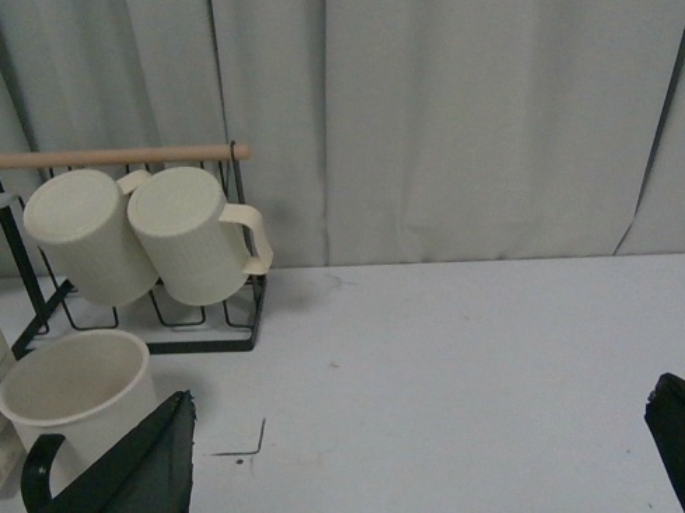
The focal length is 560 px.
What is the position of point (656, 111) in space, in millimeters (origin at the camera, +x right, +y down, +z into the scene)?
(301, -139, 527)

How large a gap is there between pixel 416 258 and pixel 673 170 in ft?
0.93

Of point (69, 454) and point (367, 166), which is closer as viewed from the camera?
point (69, 454)

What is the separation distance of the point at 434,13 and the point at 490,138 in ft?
0.43

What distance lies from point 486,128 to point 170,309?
0.36m

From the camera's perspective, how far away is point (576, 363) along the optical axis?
49.4cm

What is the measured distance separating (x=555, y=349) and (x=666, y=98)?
0.26 metres

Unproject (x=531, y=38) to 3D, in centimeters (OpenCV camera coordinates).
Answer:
(16.7, -19.3, 49.2)

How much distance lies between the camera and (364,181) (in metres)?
0.57

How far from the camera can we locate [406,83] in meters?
0.51

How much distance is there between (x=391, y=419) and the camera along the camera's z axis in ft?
1.45

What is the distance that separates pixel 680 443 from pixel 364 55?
457 mm

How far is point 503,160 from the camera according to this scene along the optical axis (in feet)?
1.84

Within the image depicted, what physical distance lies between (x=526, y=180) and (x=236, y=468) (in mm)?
395

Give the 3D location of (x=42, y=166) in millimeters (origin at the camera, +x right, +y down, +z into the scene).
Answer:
(-261, -79, 490)

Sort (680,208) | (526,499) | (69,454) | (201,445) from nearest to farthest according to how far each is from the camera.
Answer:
(69,454) → (526,499) → (201,445) → (680,208)

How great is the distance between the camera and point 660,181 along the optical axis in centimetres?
57.7

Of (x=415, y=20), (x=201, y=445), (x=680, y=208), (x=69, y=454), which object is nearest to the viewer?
(x=69, y=454)

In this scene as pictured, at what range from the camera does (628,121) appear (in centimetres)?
53.5

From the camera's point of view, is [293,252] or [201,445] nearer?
[201,445]

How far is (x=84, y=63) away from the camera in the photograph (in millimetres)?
502

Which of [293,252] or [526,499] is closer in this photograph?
[526,499]

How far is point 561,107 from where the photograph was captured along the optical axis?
528 millimetres
